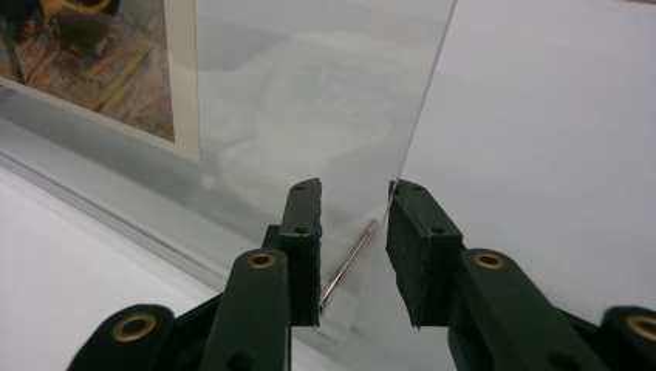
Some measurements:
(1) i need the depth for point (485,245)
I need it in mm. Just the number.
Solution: 172
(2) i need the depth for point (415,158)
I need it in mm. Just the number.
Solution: 209
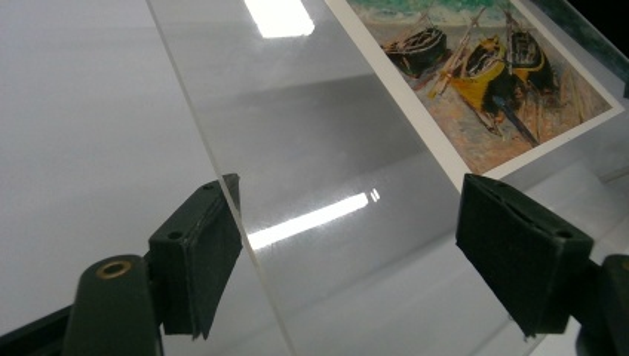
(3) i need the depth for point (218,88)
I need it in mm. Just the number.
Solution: 199
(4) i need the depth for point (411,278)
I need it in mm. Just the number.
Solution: 165
